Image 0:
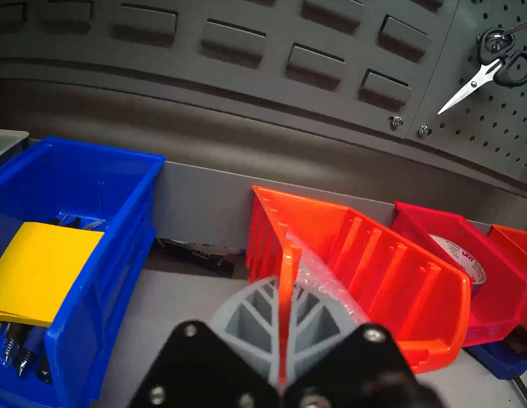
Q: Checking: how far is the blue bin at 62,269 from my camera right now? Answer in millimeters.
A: The blue bin at 62,269 sits 152 mm from the camera.
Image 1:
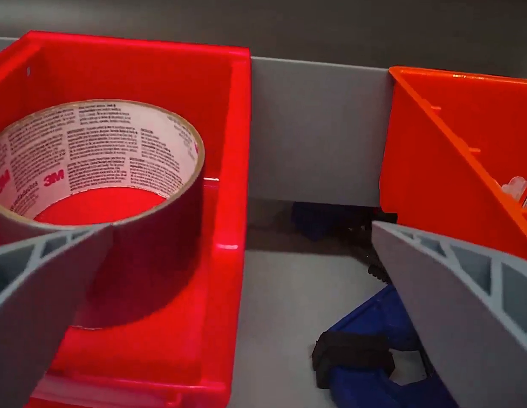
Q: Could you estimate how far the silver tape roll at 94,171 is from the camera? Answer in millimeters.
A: The silver tape roll at 94,171 has a depth from the camera of 185 mm.
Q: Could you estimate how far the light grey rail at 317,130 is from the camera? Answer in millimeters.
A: The light grey rail at 317,130 lies at roughly 204 mm from the camera.
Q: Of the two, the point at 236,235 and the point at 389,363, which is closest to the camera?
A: In the depth comparison of the point at 236,235 and the point at 389,363, the closer one is the point at 236,235.
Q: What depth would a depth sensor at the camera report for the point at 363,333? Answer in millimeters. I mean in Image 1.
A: Relative to the camera, the point at 363,333 sits at a depth of 237 mm.
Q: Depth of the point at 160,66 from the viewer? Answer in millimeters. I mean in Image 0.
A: The z-distance from the camera to the point at 160,66 is 213 mm.
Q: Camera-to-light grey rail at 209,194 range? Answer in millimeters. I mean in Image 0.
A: The distance from the camera to the light grey rail at 209,194 is 239 mm.
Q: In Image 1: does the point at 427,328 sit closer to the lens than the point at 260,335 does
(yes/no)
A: yes
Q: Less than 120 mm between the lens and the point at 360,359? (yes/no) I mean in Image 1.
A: no
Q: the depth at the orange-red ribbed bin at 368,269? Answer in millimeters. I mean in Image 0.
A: The orange-red ribbed bin at 368,269 is at a depth of 195 mm.
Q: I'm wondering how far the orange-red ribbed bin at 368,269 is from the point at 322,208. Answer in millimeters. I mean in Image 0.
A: The estimated distance from the orange-red ribbed bin at 368,269 to the point at 322,208 is 71 mm.
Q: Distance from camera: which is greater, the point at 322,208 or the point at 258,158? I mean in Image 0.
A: Depth comparison of the point at 322,208 and the point at 258,158: the farther is the point at 258,158.
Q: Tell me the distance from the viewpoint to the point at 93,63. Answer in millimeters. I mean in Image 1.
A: The point at 93,63 has a depth from the camera of 176 mm.
